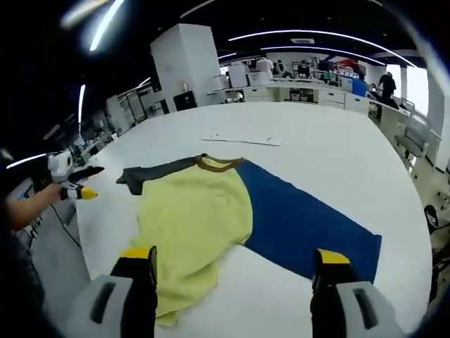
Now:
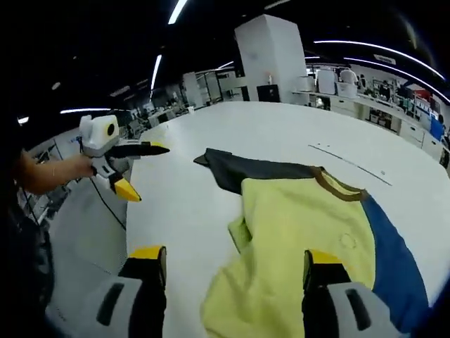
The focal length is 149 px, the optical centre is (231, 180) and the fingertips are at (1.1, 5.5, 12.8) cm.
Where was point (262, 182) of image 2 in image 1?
[156, 180]
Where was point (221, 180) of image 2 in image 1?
[133, 189]
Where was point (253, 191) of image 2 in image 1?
[150, 189]
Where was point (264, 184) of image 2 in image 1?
[157, 182]
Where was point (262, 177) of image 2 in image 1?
[156, 177]
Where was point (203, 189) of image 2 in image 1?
[123, 200]
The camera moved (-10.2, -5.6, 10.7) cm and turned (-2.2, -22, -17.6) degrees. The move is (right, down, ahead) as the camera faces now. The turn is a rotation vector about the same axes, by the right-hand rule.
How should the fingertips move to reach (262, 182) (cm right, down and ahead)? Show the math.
Match in image 1: (156, 180)
Lens distortion: too large to triangulate
Depth by eye ≈ 31.1 cm
Right of the camera = (x - centre x) * depth / focal length = (262 - 231) * 31.1 / 149 = 6.5 cm
Down from the camera = (y - centre y) * depth / focal length = (182 - 180) * 31.1 / 149 = 0.4 cm
From the fingertips = (right, down, depth) - fingertips = (6.5, 0.4, 31.1) - (1.1, 5.5, 12.8) = (5.4, -5.1, 18.3) cm
Would closing now pinch that exact spot? no
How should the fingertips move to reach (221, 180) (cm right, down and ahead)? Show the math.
Match in image 1: (133, 189)
Lens distortion: too large to triangulate
Depth by eye ≈ 34.9 cm
Right of the camera ≈ -2.5 cm
Down from the camera ≈ 0.0 cm
From the fingertips = (right, down, depth) - fingertips = (-2.5, 0.0, 34.9) - (1.1, 5.5, 12.8) = (-3.6, -5.5, 22.1) cm
Would closing now pinch that exact spot? no
